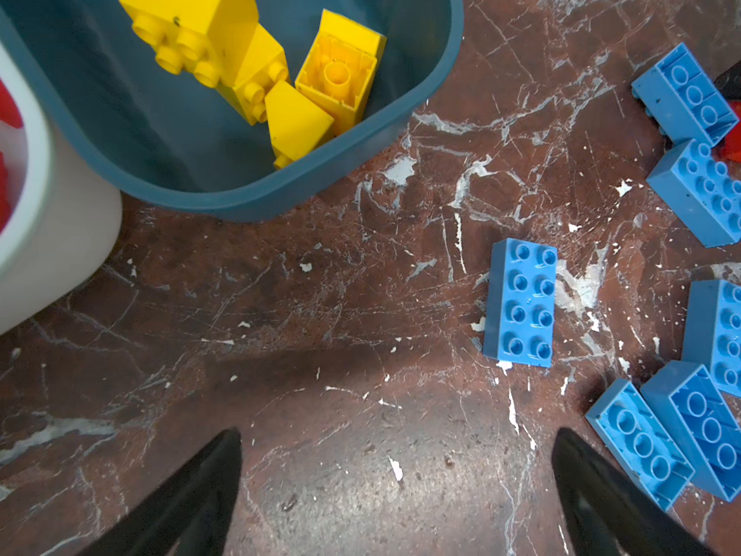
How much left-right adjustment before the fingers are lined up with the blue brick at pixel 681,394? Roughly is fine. Right by 17 cm.
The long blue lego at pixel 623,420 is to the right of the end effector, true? Yep.
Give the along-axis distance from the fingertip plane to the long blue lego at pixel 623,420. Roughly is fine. Approx. 7 cm.
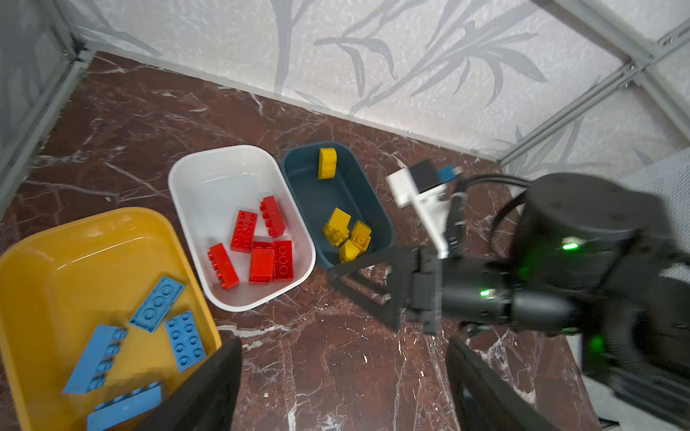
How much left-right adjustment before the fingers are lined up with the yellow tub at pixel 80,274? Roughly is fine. Left by 35 cm.
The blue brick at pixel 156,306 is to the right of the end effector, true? Nope.
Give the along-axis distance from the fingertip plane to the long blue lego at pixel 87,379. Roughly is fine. Approx. 10 cm.
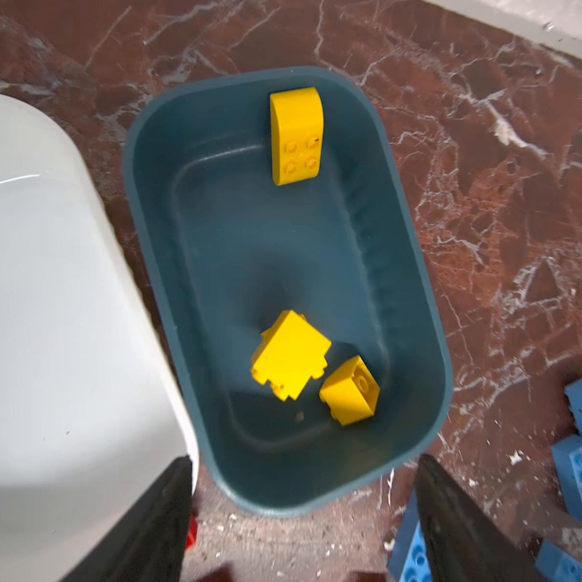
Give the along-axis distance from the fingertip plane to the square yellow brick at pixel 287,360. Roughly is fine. Approx. 9 cm.
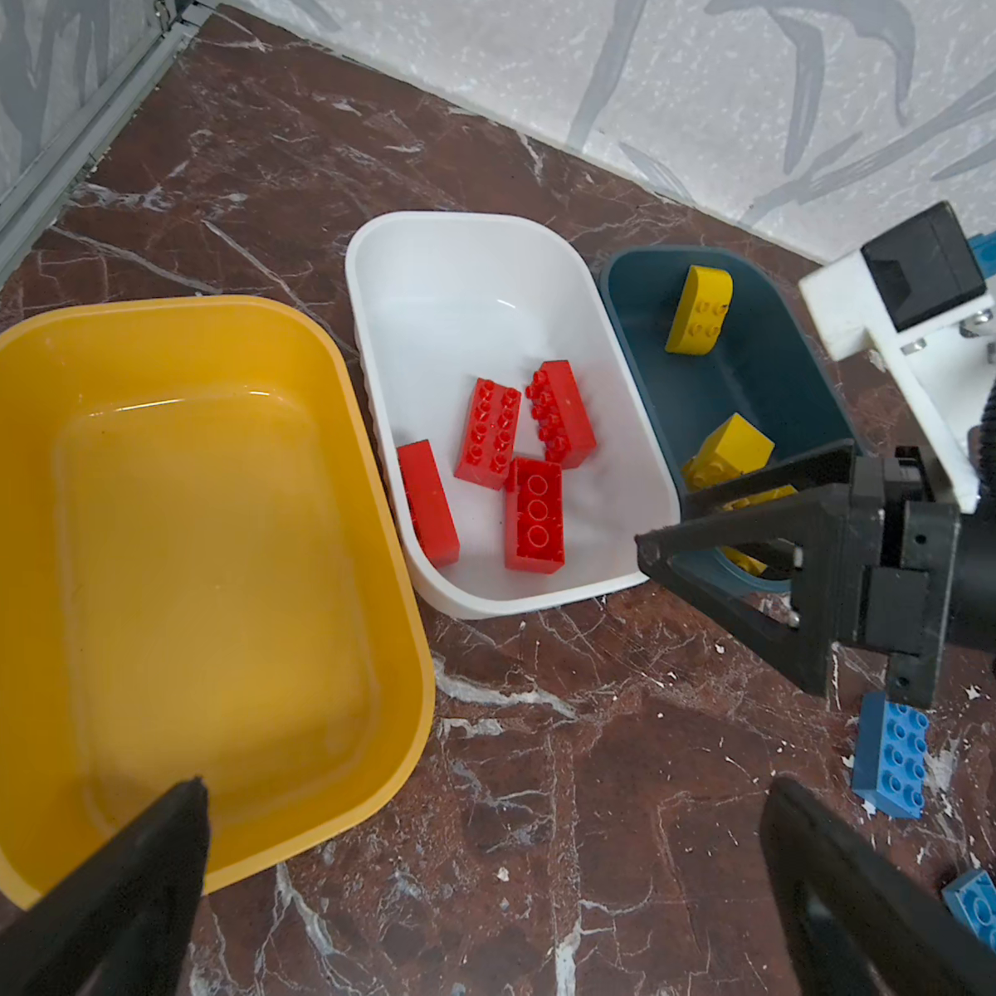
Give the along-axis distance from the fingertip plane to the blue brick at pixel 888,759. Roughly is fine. Approx. 18 cm.
